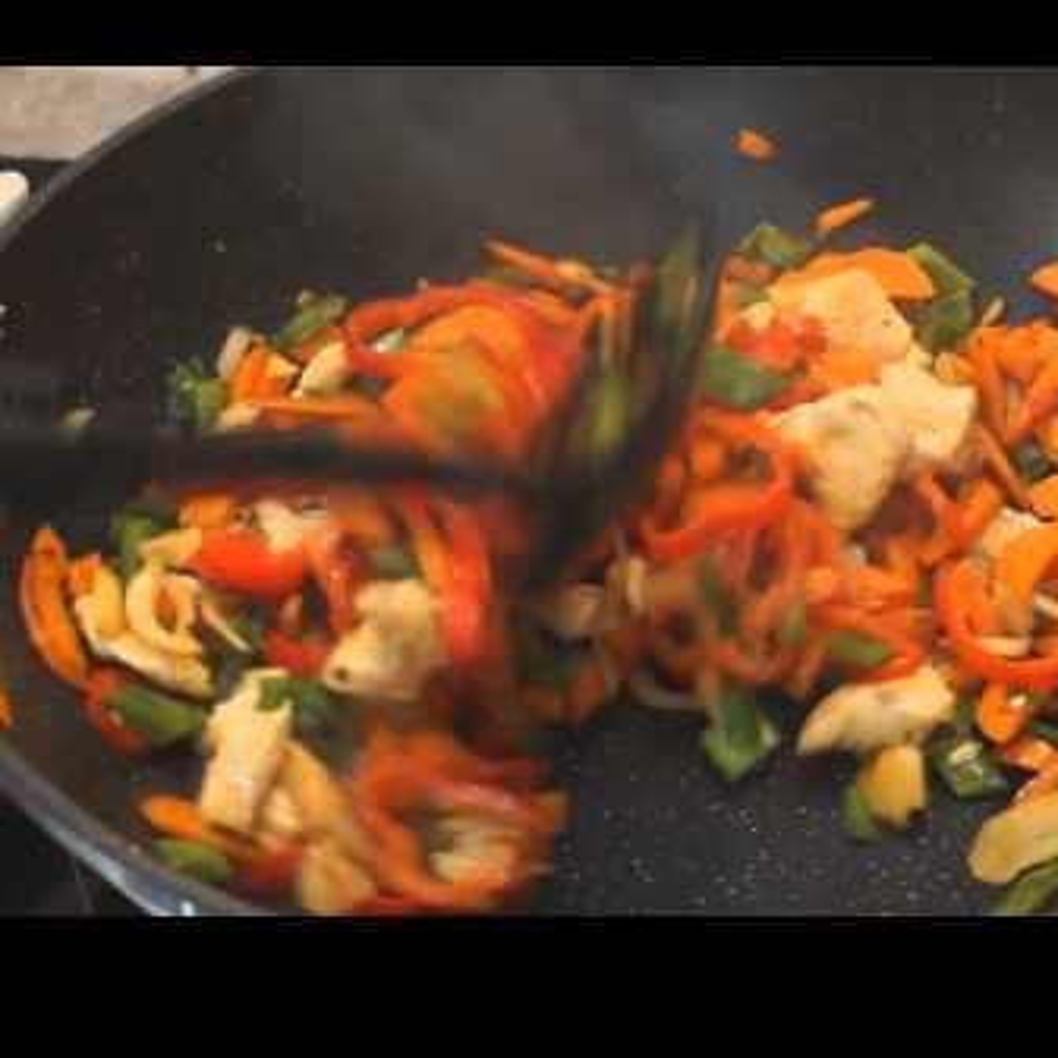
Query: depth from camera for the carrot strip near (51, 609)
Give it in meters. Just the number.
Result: 0.582
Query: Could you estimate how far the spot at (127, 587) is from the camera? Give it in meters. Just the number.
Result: 0.593
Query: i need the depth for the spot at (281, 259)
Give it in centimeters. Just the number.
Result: 65.0
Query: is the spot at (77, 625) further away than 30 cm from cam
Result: Yes
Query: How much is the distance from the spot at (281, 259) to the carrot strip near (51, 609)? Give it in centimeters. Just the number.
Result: 10.7
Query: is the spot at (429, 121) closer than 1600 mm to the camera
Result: Yes
